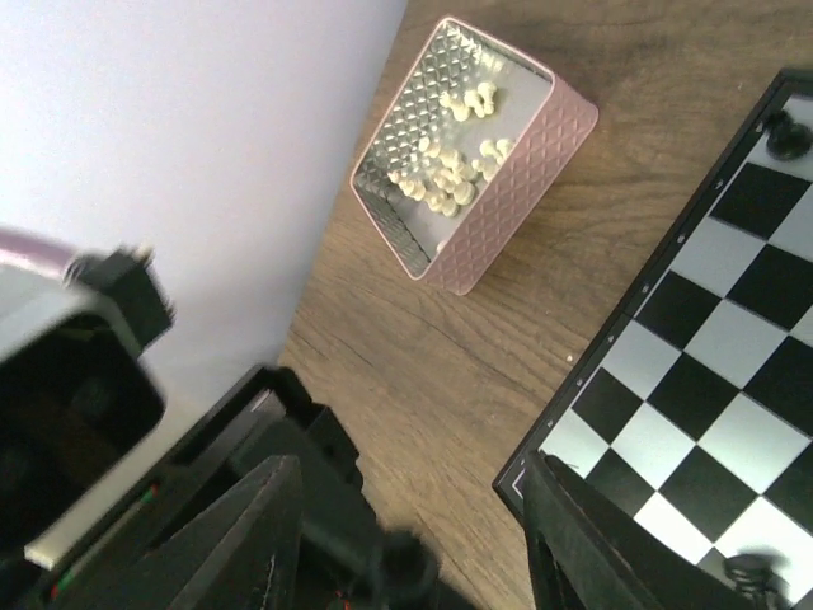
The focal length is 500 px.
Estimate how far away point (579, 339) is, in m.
0.32
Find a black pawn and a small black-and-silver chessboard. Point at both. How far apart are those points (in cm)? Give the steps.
Black pawn: pixel (789, 136), depth ≈ 22.8 cm
Small black-and-silver chessboard: pixel (681, 413), depth ≈ 24.6 cm
Offset across the image ≈ 13.9 cm
Depth offset = 24.6 - 22.8 = 1.8 cm
Total distance = sqrt(offset across the image^2 + depth offset^2) = sqrt(13.9^2 + 1.8^2) = 14.0 cm
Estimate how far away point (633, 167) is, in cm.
31.1
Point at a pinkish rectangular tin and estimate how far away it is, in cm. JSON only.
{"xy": [447, 253], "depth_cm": 36.2}
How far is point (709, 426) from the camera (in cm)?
23.5
